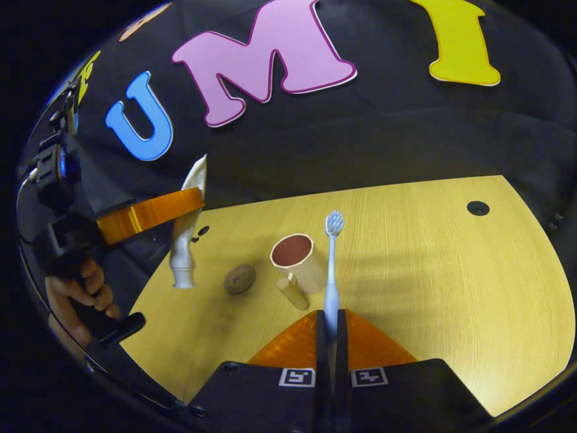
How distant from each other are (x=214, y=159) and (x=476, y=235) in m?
0.672

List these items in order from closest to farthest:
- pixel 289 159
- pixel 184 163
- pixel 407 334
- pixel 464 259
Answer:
pixel 407 334 < pixel 464 259 < pixel 289 159 < pixel 184 163

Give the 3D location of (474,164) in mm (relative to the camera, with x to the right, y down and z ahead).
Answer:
(457, -155, 367)

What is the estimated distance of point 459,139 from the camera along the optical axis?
33.4cm

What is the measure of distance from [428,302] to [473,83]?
1.585 ft

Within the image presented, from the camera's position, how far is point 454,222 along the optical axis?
336mm

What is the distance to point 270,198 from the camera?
68.9 centimetres

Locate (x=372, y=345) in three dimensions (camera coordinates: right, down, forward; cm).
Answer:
(3.9, 7.4, 8.3)

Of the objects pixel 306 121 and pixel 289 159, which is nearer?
pixel 306 121

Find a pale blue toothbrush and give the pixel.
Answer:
(332,265)

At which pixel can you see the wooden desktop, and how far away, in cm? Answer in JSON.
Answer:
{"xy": [446, 272], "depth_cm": 26.9}

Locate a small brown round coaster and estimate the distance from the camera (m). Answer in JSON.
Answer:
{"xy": [239, 279], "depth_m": 0.474}

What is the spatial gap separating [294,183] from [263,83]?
0.325 meters

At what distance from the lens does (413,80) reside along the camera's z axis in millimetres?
274

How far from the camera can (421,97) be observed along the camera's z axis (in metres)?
0.297

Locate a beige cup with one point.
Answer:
(300, 260)

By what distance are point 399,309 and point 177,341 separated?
50.2cm

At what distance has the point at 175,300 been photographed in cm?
50.5

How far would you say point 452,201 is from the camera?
378 mm

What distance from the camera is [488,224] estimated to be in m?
0.286

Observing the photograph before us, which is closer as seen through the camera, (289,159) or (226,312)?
(226,312)
